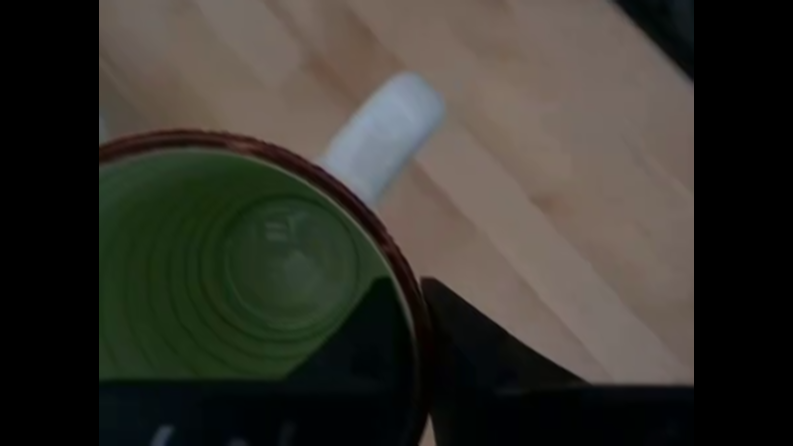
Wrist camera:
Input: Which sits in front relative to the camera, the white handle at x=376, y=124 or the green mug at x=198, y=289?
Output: The white handle
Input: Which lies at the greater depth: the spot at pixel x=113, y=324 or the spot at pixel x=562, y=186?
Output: The spot at pixel x=562, y=186
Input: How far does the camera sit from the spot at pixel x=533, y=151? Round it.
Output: 35 centimeters
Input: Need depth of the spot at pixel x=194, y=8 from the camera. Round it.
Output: 36 centimeters
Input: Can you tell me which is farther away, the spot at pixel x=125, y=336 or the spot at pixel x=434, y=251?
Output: The spot at pixel x=434, y=251
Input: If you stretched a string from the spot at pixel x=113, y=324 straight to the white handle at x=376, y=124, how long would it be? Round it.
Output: 9 centimeters
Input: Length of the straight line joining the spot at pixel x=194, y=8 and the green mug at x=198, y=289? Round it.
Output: 32 centimeters
